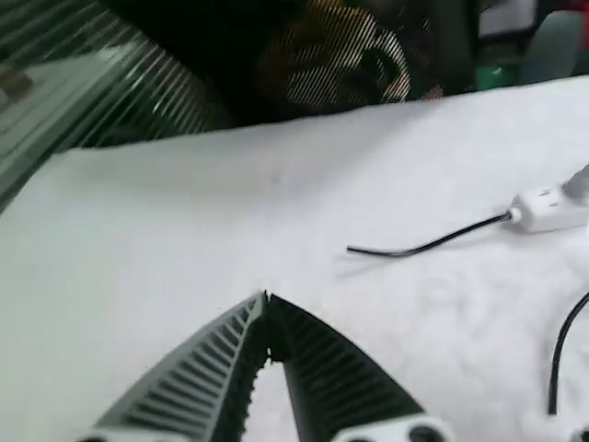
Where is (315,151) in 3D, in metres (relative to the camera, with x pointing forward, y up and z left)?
(0.459, 0.078, -0.021)

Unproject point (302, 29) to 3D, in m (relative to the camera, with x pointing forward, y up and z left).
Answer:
(0.501, 0.232, -0.007)

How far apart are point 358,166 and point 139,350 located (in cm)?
26.0

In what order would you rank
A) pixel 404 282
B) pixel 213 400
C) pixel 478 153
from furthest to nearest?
pixel 478 153
pixel 404 282
pixel 213 400

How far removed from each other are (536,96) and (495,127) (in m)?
0.07

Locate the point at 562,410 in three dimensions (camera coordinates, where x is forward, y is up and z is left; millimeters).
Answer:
(219, -100, -141)

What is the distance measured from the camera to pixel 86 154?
0.60 metres

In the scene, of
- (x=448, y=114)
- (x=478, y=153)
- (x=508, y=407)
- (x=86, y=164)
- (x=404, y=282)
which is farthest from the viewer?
(x=86, y=164)

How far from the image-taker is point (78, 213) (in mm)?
488

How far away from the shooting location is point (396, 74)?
524 mm

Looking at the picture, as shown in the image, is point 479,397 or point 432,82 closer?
point 479,397

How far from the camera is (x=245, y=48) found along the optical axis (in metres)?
0.53

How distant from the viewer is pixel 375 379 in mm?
91

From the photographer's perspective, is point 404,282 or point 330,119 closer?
point 404,282

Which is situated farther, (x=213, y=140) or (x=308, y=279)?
(x=213, y=140)

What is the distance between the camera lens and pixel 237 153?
49.7cm

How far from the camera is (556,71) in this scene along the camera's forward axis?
23.94 inches

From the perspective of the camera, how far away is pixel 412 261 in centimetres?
31.5

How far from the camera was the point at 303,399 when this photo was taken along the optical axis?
3.58 inches

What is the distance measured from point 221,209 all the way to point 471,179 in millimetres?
239

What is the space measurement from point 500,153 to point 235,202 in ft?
0.84

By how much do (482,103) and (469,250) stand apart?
211 millimetres

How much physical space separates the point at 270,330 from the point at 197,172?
391 mm
